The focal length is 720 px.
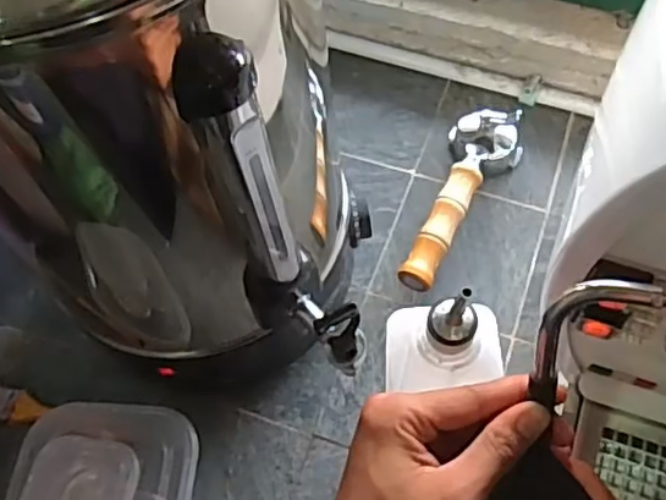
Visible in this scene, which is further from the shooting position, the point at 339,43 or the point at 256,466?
the point at 339,43

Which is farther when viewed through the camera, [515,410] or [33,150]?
[33,150]

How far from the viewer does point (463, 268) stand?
0.731 metres

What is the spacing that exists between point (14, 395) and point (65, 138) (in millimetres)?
382

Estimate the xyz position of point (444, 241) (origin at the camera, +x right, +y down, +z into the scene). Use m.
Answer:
(0.109, -0.009, 0.698)

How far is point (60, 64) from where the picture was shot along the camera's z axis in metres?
0.362

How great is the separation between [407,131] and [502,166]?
11.7 cm

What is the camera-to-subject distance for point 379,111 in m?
0.824

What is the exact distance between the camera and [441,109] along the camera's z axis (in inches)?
32.23

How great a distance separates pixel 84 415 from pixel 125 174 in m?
0.287

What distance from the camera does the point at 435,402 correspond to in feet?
1.158

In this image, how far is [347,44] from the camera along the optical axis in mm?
840

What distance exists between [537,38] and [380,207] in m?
0.250

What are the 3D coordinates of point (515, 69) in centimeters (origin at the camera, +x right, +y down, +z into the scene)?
(20.6, -20.5, 79.5)

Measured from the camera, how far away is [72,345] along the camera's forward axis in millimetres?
728

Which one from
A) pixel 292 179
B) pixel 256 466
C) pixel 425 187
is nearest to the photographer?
pixel 292 179

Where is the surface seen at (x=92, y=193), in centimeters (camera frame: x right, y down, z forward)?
(-14.4, -3.4, 44.4)

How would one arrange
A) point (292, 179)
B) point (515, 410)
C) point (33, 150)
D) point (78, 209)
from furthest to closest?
point (292, 179) > point (78, 209) > point (33, 150) > point (515, 410)

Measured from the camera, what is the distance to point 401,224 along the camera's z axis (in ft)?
2.486

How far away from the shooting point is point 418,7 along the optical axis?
2.622 ft

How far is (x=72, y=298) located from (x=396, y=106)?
0.424 m

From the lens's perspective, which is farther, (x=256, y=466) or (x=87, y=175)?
(x=256, y=466)

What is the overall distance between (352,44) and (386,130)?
11.6 centimetres
